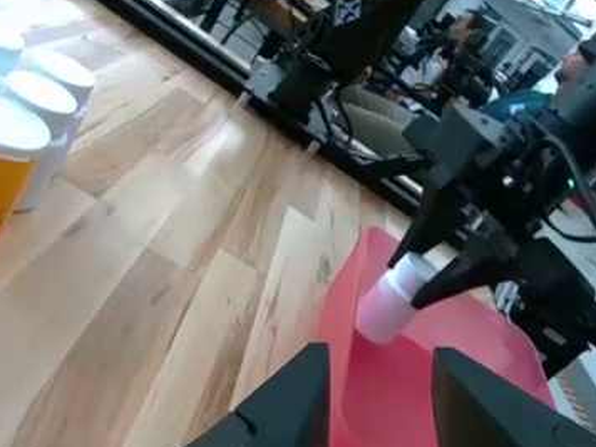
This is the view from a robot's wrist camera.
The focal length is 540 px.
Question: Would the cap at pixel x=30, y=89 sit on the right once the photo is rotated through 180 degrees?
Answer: Yes

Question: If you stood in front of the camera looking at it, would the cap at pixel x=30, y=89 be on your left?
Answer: No

